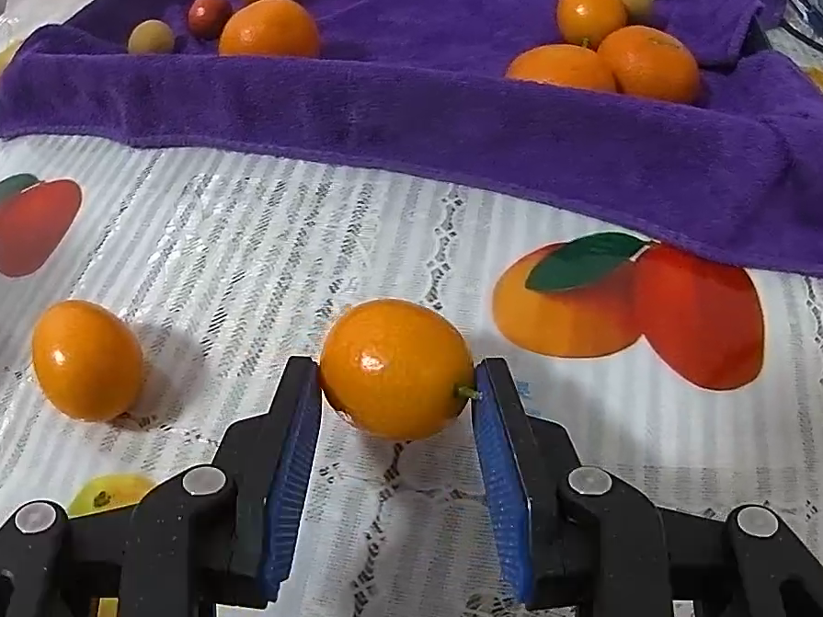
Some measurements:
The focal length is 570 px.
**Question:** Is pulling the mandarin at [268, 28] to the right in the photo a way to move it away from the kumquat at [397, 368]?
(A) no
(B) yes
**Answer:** A

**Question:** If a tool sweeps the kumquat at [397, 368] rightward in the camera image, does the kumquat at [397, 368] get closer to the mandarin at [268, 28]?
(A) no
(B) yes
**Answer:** A

